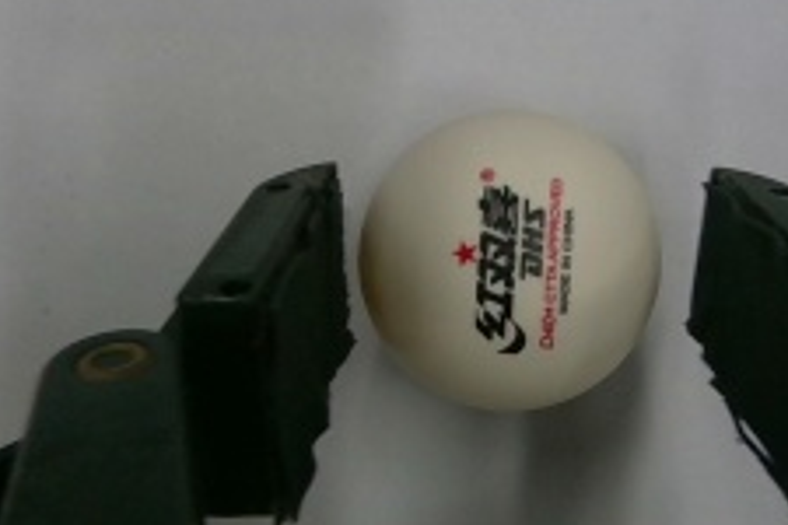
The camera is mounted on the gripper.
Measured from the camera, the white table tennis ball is 3.0 inches away.
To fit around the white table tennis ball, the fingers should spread 1.3 inches.
